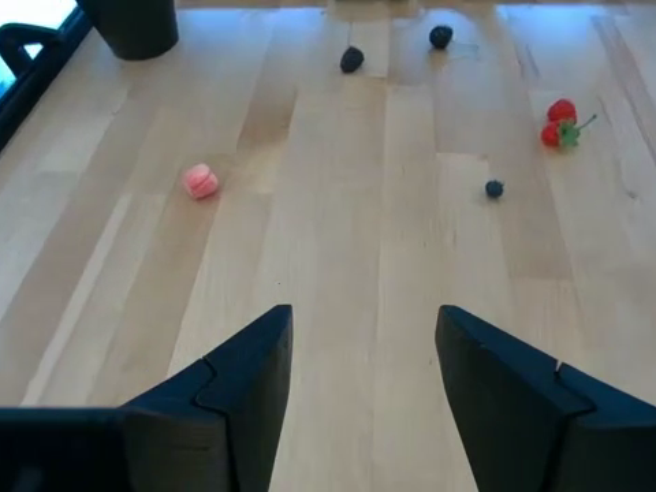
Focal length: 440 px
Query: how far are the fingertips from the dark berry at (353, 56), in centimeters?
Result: Around 43.3 centimeters
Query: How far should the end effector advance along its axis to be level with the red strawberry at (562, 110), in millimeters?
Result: Around 326 millimeters
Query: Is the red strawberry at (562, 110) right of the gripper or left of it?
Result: Right
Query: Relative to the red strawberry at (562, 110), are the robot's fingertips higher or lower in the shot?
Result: Lower
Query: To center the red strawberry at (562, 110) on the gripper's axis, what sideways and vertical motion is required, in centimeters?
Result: Right: 20.3 centimeters and up: 3.9 centimeters
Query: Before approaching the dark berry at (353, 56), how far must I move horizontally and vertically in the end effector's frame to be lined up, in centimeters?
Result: Right: 1.6 centimeters and up: 9.0 centimeters
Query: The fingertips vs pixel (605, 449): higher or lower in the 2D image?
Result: Higher
